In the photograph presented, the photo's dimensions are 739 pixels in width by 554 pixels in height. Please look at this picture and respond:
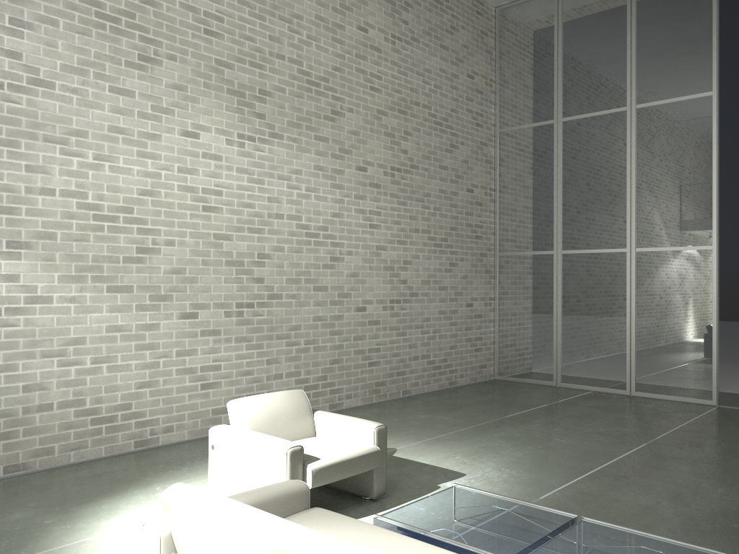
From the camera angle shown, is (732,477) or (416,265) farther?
(416,265)

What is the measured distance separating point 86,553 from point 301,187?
4.53 metres

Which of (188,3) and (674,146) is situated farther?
(674,146)

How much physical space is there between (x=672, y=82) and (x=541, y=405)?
4.61 metres

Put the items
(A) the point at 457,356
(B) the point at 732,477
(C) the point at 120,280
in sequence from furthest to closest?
(A) the point at 457,356 → (C) the point at 120,280 → (B) the point at 732,477

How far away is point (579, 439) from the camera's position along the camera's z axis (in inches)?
248

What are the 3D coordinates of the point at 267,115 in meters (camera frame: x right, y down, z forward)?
(-1.10, -1.73, 6.88)

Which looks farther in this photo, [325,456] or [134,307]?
[134,307]

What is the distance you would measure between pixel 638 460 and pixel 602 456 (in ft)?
0.95

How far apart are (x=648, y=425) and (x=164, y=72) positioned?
6164 mm

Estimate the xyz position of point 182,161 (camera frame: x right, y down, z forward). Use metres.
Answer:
(-1.79, -1.10, 6.11)

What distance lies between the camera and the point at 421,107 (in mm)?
8890

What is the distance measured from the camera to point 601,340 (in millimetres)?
9111

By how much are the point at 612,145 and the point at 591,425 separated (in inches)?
164

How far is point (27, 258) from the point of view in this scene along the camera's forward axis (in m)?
5.08

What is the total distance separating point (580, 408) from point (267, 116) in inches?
200

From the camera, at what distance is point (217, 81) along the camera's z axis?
6.41m

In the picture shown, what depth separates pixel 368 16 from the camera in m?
8.08

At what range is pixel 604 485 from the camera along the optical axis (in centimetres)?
488

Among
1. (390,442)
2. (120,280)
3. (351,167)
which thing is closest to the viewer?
(120,280)

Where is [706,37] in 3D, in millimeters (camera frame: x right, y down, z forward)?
(4334, -3080, 8238)

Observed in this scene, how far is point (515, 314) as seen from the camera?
10.0 meters

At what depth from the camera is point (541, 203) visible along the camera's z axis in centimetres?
976
